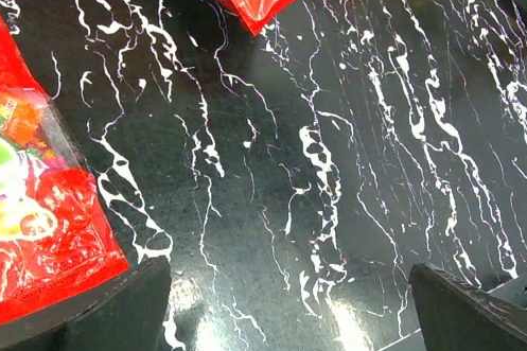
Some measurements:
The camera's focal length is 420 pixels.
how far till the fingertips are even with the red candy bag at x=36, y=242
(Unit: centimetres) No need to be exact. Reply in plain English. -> In the gripper's forward direction, the gap from the tips to the red candy bag at x=36, y=242 measures 4 centimetres.
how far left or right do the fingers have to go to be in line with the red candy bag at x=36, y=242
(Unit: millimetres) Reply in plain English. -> The left/right gap between the gripper fingers and the red candy bag at x=36, y=242 measures 128 millimetres left.
